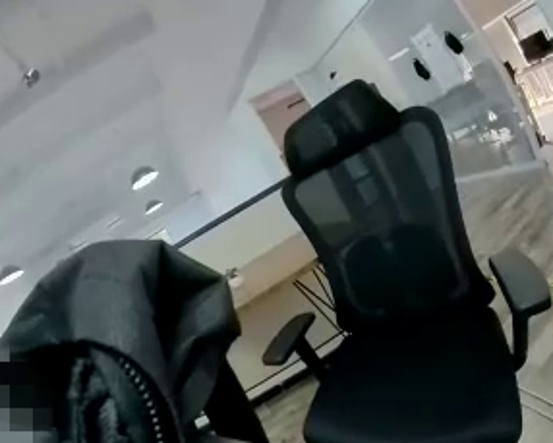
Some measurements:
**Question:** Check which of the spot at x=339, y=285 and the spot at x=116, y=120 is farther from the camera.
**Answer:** spot at x=116, y=120

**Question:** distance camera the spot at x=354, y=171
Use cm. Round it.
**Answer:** 96

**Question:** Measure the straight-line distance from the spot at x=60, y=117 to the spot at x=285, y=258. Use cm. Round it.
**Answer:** 389

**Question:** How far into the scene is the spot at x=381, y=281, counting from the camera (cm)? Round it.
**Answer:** 95

